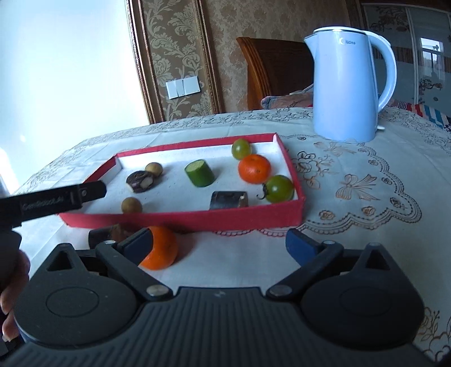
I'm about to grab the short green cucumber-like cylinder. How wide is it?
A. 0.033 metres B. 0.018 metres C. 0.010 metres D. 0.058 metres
A. 0.033 metres
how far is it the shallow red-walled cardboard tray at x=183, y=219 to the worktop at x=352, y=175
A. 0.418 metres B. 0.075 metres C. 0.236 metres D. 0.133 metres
C. 0.236 metres
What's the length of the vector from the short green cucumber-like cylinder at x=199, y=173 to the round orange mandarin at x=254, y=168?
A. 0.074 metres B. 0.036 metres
A. 0.074 metres
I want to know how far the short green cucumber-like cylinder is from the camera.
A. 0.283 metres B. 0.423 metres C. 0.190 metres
A. 0.283 metres
